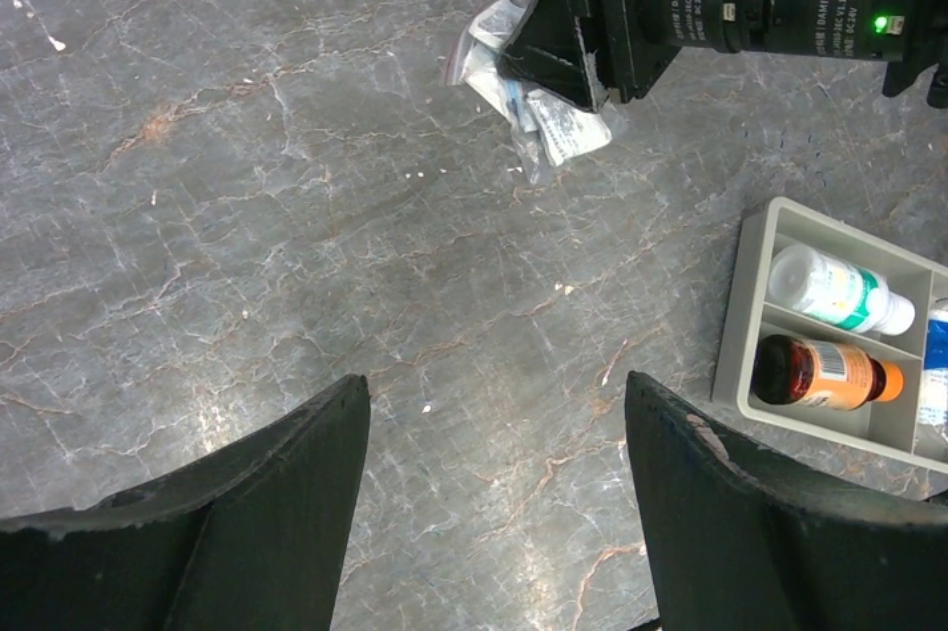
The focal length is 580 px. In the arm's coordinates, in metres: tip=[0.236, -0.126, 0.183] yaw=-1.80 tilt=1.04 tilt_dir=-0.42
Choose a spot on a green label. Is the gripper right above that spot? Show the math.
Green label: at (859, 315)
Where the gripper would land: (402, 388)
Error right in the image ≈ 0.288 m
Error up in the image ≈ 0.043 m
Image right, in the arm's axes = (cos(yaw), sin(yaw)) = (cos(-1.80), sin(-1.80)) = (-0.227, -0.974)
Image up, in the arm's axes = (-sin(yaw), cos(yaw)) = (0.974, -0.227)
Move = error right × image right + error up × image up = 0.288 × (-0.227, -0.974) + 0.043 × (0.974, -0.227) = (-0.023, -0.290) m
New position = tip + move = (0.236, -0.126) + (-0.023, -0.290) = (0.213, -0.416) m
Distance to move = √((-0.023)² + (-0.290)²) = 0.291 m
Lined up (within 0.02 m)? 0.291 ≥ 0.02, so no
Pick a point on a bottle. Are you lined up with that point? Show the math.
Bottle: at (811, 372)
Where the gripper would land: (402, 388)
Error right in the image ≈ 0.242 m
Error up in the image ≈ 0.007 m
Image right, in the arm's axes = (cos(yaw), sin(yaw)) = (cos(-1.80), sin(-1.80)) = (-0.227, -0.974)
Image up, in the arm's axes = (-sin(yaw), cos(yaw)) = (0.974, -0.227)
Move = error right × image right + error up × image up = 0.242 × (-0.227, -0.974) + 0.007 × (0.974, -0.227) = (-0.048, -0.237) m
New position = tip + move = (0.236, -0.126) + (-0.048, -0.237) = (0.188, -0.363) m
Distance to move = √((-0.048)² + (-0.237)²) = 0.242 m
Lined up (within 0.02 m)? 0.242 ≥ 0.02, so no
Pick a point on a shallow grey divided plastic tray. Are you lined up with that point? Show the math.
Shallow grey divided plastic tray: at (875, 428)
Where the gripper would land: (402, 388)
Error right in the image ≈ 0.338 m
Error up in the image ≈ -0.032 m
Image right, in the arm's axes = (cos(yaw), sin(yaw)) = (cos(-1.80), sin(-1.80)) = (-0.227, -0.974)
Image up, in the arm's axes = (-sin(yaw), cos(yaw)) = (0.974, -0.227)
Move = error right × image right + error up × image up = 0.338 × (-0.227, -0.974) + (-0.032) × (0.974, -0.227) = (-0.108, -0.322) m
New position = tip + move = (0.236, -0.126) + (-0.108, -0.322) = (0.128, -0.448) m
Distance to move = √((-0.108)² + (-0.322)²) = 0.340 m
Lined up (within 0.02 m)? 0.340 ≥ 0.02, so no
